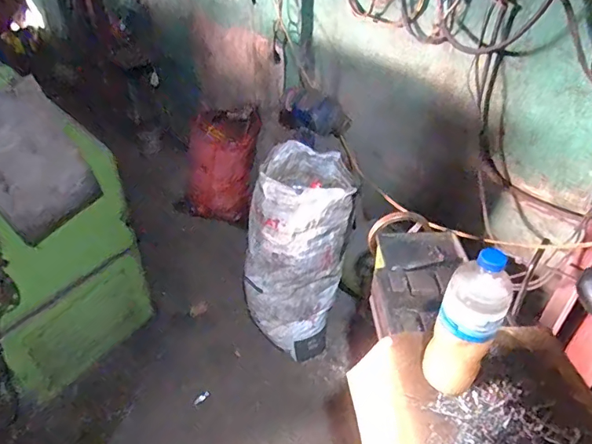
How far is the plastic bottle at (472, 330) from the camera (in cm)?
63.6
